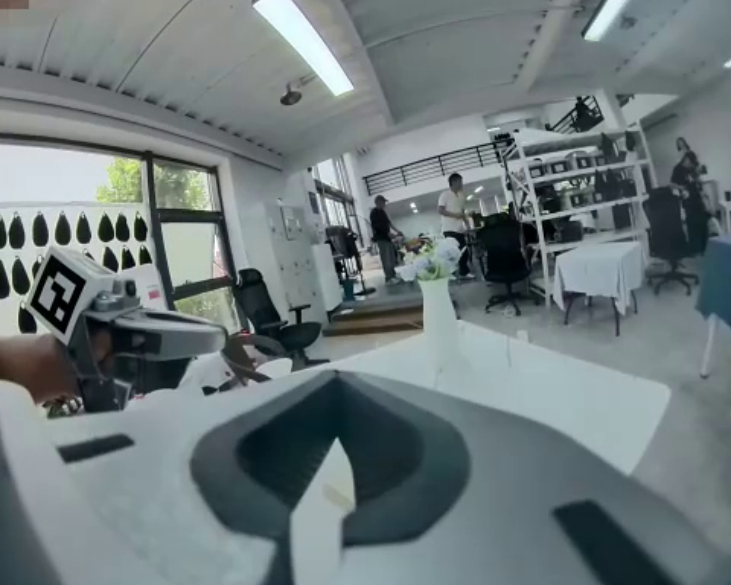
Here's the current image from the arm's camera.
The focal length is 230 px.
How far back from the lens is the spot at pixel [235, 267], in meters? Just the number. 2.646
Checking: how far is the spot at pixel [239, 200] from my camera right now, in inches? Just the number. 96.9
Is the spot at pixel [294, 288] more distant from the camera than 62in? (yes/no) yes
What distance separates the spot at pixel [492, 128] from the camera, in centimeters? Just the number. 478.2
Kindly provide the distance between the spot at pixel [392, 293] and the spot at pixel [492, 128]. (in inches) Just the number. 206.7
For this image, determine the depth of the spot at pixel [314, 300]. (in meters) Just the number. 3.131
